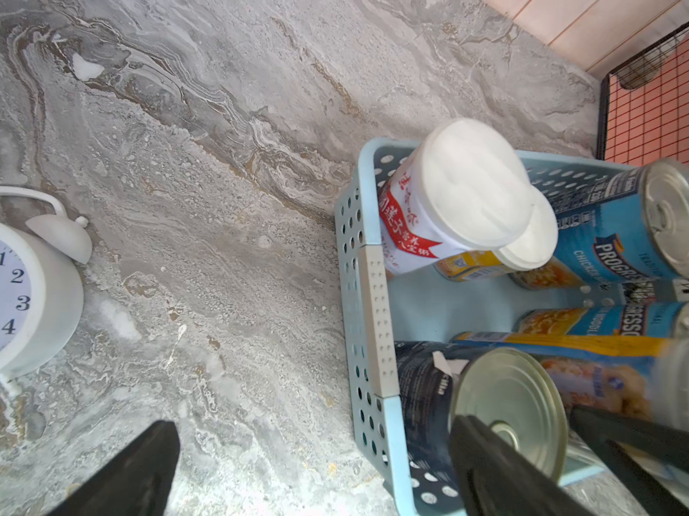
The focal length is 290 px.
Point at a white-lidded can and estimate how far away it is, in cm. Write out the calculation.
Position in the image: (457, 196)
Opposite edges: (434, 130), (465, 250)
Size in the image = sqrt((465 - 434)**2 + (250 - 130)**2) = 124 px
True size ~ 5.7 cm
Depth = focal length * true size / size in the image = 290 * 5.7 / 124 = 13.3 cm
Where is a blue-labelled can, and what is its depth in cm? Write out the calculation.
Position in the image: (633, 222)
Opposite edges: (607, 176), (615, 283)
Size in the image = sqrt((615 - 607)**2 + (283 - 176)**2) = 107 px
True size ~ 7.8 cm
Depth = focal length * true size / size in the image = 290 * 7.8 / 107 = 21.1 cm
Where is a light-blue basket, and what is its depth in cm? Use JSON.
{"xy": [426, 307], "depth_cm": 26.2}
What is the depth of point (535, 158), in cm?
21.6
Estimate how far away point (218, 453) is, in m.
0.198
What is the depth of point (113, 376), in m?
0.188
